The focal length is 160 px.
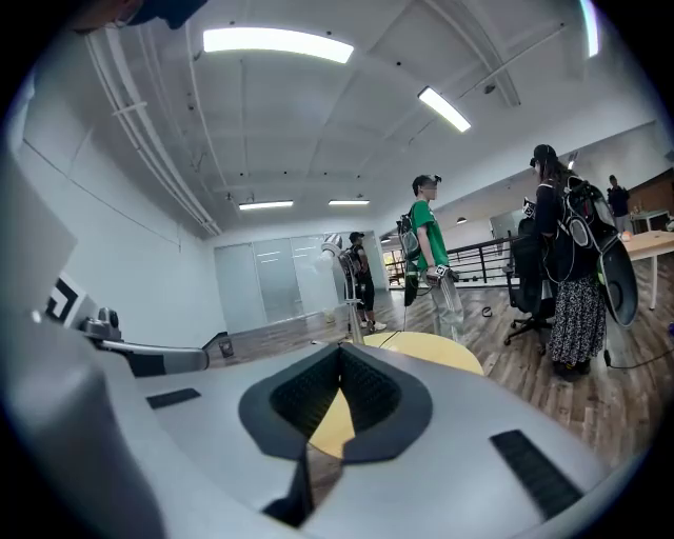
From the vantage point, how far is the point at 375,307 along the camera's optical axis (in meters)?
3.917

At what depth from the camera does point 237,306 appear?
12.723 ft

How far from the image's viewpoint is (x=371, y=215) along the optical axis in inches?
233.92

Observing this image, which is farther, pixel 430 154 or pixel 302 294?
pixel 302 294

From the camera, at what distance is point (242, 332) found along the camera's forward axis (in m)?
3.757

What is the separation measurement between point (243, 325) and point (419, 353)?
464.0cm

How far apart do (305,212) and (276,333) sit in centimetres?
367.6

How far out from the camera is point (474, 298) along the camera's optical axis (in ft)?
8.046

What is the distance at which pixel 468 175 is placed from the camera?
8.465 ft

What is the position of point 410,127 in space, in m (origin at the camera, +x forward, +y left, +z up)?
(2.554, -1.528, 2.863)

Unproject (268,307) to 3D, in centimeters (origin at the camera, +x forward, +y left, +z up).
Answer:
(417.7, 194.2, -122.7)

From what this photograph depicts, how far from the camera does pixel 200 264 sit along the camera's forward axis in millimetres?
3289

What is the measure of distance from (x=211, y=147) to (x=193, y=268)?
266.8 cm

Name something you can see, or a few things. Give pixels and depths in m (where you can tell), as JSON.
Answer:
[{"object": "lamp", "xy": [333, 242]}, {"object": "table", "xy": [442, 353], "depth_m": 0.438}]

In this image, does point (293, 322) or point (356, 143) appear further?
point (293, 322)

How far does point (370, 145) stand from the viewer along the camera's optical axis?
124.05 inches

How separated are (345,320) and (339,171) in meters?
3.854

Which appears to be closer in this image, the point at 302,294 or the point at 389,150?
the point at 389,150
